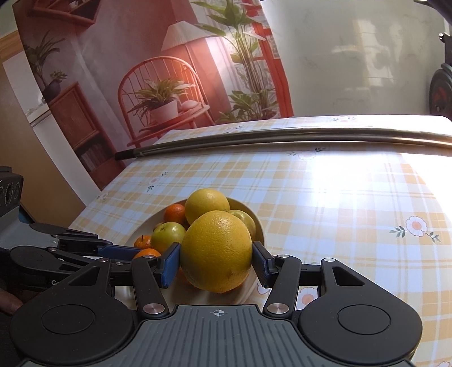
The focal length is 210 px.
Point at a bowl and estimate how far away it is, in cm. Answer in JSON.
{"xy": [181, 292], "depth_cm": 21.6}
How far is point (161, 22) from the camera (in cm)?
71.8
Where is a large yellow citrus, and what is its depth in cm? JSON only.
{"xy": [215, 246], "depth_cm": 12.2}
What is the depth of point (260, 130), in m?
0.402
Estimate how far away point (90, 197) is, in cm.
111.7
